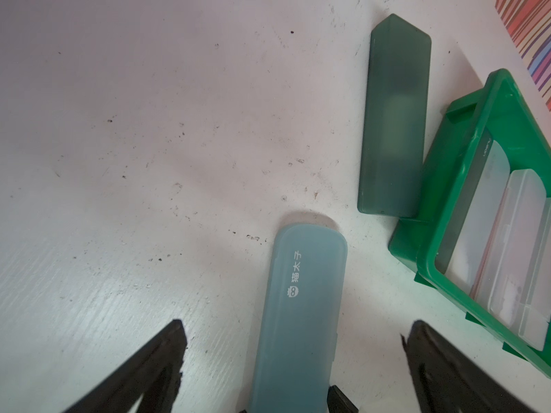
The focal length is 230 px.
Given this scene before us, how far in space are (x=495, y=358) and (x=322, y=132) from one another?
1.498 ft

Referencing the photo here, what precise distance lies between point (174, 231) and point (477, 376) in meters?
0.188

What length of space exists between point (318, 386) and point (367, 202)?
17.9 centimetres

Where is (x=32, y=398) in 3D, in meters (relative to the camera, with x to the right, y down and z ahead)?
(-0.154, 0.115, 0.165)

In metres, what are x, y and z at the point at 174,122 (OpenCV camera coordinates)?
(-0.077, -0.061, 0.186)

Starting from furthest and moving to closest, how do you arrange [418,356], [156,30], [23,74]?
[156,30] > [23,74] > [418,356]

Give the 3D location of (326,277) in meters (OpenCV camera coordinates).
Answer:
(0.050, 0.064, 0.219)

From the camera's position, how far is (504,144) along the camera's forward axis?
302mm

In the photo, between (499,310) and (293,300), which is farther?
(499,310)

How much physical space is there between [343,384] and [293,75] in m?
0.305

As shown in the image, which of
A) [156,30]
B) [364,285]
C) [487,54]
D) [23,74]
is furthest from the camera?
[487,54]

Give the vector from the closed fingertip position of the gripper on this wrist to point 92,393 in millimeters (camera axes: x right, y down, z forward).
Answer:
(-57, -3, -29)

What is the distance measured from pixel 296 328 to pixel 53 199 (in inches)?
7.88

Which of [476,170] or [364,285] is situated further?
[476,170]

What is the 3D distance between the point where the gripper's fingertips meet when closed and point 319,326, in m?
0.143

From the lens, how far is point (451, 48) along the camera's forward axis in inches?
11.71

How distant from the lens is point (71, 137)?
0.545 ft

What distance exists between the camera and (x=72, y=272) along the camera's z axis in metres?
0.169

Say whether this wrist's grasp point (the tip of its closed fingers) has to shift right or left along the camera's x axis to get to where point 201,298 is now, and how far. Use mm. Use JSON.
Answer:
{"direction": "left", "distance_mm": 69}

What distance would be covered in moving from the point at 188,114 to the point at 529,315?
0.492 meters

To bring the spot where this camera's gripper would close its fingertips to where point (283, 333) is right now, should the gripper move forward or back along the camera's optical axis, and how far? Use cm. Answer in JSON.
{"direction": "forward", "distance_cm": 10.9}

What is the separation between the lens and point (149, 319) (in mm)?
185

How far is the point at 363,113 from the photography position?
24.8 cm

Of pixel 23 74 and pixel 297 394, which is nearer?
pixel 23 74

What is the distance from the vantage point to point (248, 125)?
20.5 cm

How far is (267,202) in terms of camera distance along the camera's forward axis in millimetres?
213

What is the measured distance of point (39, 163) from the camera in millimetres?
161
